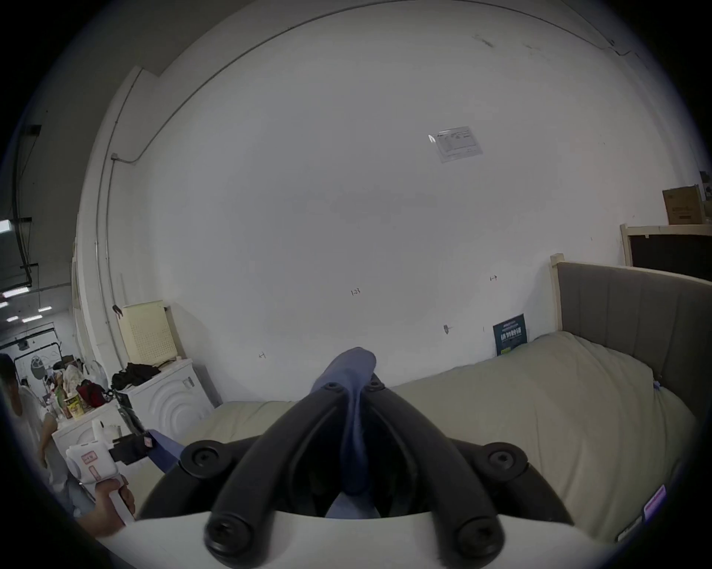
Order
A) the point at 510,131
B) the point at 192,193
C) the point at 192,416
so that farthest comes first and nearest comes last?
the point at 192,193
the point at 192,416
the point at 510,131

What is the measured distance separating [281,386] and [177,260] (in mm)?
1165

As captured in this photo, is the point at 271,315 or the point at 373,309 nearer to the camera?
the point at 373,309

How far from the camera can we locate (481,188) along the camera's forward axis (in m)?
0.774

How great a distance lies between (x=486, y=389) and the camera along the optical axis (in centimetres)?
60.6

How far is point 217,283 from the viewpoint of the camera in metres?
1.103

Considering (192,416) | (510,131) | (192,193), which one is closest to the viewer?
(510,131)

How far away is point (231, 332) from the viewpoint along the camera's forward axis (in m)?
1.120

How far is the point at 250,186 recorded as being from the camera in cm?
98.7

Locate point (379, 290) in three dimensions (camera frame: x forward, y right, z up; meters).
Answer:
(0.917, 0.104, -0.024)

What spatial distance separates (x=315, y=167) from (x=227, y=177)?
0.593 meters

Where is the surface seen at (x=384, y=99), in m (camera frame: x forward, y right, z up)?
(0.797, 0.147, 0.948)

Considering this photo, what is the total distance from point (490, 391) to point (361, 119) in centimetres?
130.3

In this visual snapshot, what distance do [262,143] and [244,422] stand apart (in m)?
1.516

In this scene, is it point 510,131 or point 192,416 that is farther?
point 192,416

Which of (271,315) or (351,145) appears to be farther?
(271,315)

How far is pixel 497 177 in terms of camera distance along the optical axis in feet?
2.451

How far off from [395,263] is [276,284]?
587mm

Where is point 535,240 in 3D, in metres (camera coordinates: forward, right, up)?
(0.740, 0.841, 0.206)

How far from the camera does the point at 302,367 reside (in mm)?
1037

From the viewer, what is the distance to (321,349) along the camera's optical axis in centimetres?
100.2

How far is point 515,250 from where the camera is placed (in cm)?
77.3

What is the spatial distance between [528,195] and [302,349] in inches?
53.46
